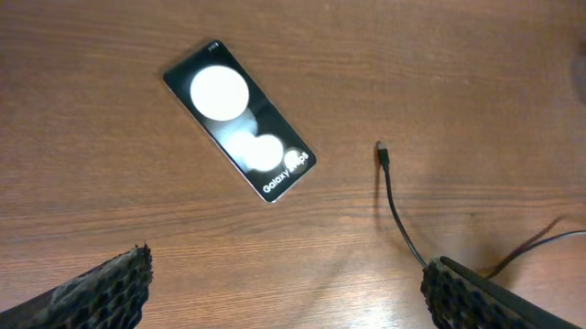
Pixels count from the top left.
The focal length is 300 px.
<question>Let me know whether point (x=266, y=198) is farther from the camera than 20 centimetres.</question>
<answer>Yes</answer>
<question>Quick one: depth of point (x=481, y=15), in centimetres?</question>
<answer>41.8 centimetres</answer>
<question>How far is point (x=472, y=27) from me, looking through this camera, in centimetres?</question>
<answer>41.0 centimetres</answer>
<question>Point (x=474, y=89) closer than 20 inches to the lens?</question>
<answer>Yes</answer>
